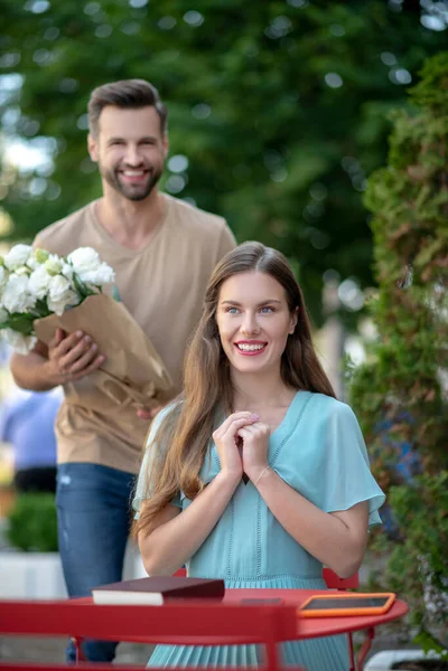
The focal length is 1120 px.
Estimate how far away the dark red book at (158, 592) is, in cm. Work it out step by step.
Edge pixels: (91, 594), (224, 587)
Physical size ≈ 27.1 cm
Size in the image = √((224 - 91)² + (594 - 587)²) = 133 px
Distance = focal length · physical size / size in the image = 1120 · 27.1 / 133 = 228.2 cm
